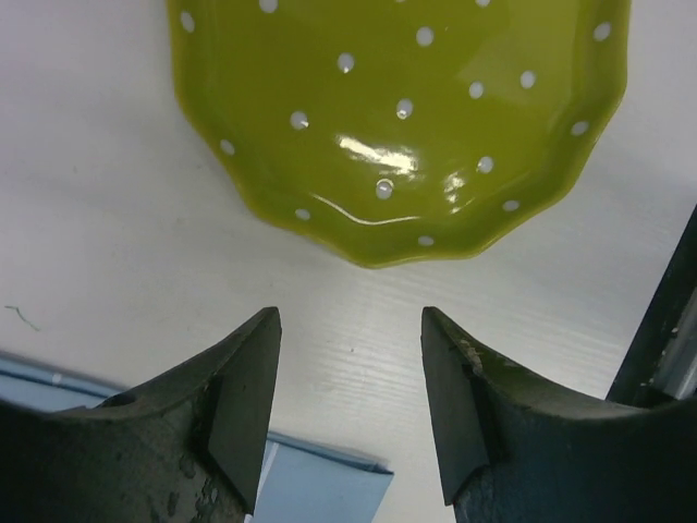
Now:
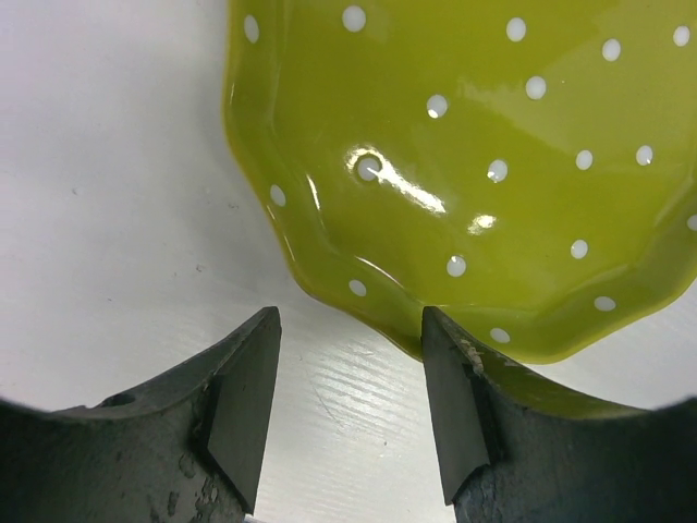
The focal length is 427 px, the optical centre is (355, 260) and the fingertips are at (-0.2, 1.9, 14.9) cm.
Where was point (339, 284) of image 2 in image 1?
[287, 213]
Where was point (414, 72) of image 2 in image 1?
[322, 41]
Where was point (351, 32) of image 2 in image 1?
[267, 12]
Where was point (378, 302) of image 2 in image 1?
[320, 226]
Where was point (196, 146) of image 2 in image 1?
[163, 124]
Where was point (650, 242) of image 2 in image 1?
[543, 153]
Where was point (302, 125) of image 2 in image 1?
[240, 95]
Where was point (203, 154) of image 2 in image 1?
[169, 129]
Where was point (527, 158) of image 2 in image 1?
[428, 95]
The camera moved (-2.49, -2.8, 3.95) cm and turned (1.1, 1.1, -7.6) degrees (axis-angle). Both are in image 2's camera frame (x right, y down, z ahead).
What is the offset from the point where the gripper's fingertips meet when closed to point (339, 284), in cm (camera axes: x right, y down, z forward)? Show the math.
Match in image 1: (287, 213)
Lens distortion: small
Corrected for the turn = (287, 213) rotated by (-1.1, -1.1, 7.6) degrees = (285, 212)
Shift in y = 212 − 284 = -72 px
Pixels from centre = 212 − 260 = -48 px
Depth = (focal length × move down − pixels from centre × move ahead) ÷ shift = (427 × (-2.8) − (-48) × 3.95) ÷ (-72) = (-1195.6 − (-189.6)) ÷ (-72) = -1006 ÷ (-72) = 14.0 cm
Right of the camera = (x − centre x) × depth ÷ focal length = (339 − 355) × 14.0 ÷ 427 = -0.5 cm
Down from the camera = (y − centre y) × depth ÷ focal length = (284 − 260) × 14.0 ÷ 427 = 0.8 cm
From the fingertips = (right, down, depth) − fingertips = (-0.5, 0.8, 14.0) − (-0.2, 1.9, 14.9) = (-0.3, -1.1, -0.9) cm
Between the fingers? maybe
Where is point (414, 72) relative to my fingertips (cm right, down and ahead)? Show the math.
Match in image 1: (322, 41)
Lens distortion: small
Corrected for the turn = (322, 41) rotated by (-1.1, -1.1, 7.6) degrees = (343, 48)
Shift in x = 343 − 414 = -71 px
Pixels from centre = 343 − 355 = -12 px
Depth = (focal length × move right − pixels from centre × move ahead) ÷ shift = (427 × (-2.49) − (-12) × 3.95) ÷ (-71) = (-1063.23 − (-47.4)) ÷ (-71) = -1015.83 ÷ (-71) = 14.3 cm
Right of the camera = (x − centre x) × depth ÷ focal length = (414 − 355) × 14.3 ÷ 427 = 2.0 cm
Down from the camera = (y − centre y) × depth ÷ focal length = (72 − 260) × 14.3 ÷ 427 = -6.3 cm
From the fingertips = (right, down, depth) − fingertips = (2.0, -6.3, 14.3) − (-0.2, 1.9, 14.9) = (2.2, -8.2, -0.6) cm
Between the fingers? no
